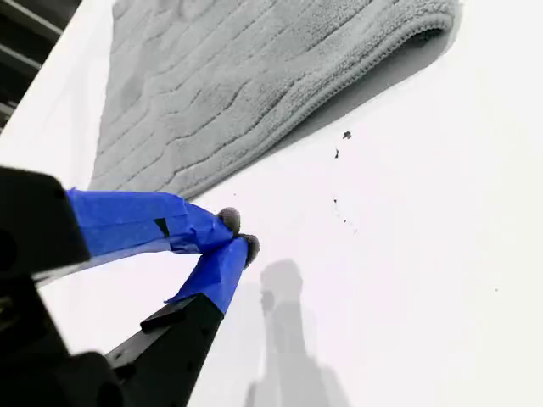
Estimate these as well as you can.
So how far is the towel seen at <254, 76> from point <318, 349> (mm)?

142 millimeters

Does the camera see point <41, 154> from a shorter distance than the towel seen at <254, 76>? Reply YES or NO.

NO

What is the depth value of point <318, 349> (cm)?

13.7 centimeters

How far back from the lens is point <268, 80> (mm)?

196 millimeters

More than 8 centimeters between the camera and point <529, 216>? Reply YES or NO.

YES

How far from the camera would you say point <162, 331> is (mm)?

85 millimeters

